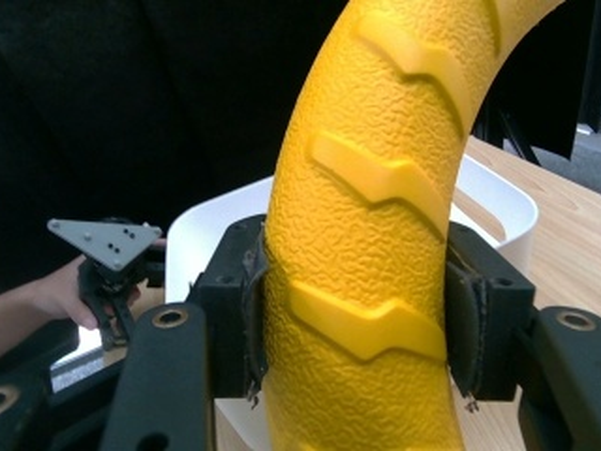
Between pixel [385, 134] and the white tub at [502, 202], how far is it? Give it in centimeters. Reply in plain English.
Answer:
The real-world distance between the white tub at [502, 202] and pixel [385, 134] is approximately 27 centimeters.
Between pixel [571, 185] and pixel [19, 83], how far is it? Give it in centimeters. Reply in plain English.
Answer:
The real-world distance between pixel [19, 83] and pixel [571, 185] is approximately 124 centimeters.
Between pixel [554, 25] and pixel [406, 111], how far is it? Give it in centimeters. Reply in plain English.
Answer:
The real-world distance between pixel [406, 111] and pixel [554, 25] is approximately 141 centimeters.
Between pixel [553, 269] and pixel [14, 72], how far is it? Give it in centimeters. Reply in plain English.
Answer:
The real-world distance between pixel [14, 72] and pixel [553, 269] is approximately 125 centimeters.
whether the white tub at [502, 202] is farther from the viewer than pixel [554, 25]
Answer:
no
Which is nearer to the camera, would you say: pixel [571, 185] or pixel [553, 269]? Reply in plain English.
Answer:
Weighing pixel [571, 185] against pixel [553, 269] for camera distance, the nearer is pixel [553, 269].
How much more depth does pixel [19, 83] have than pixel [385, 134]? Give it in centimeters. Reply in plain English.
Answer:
The range offset of pixel [19, 83] beyond pixel [385, 134] is 99 centimeters.
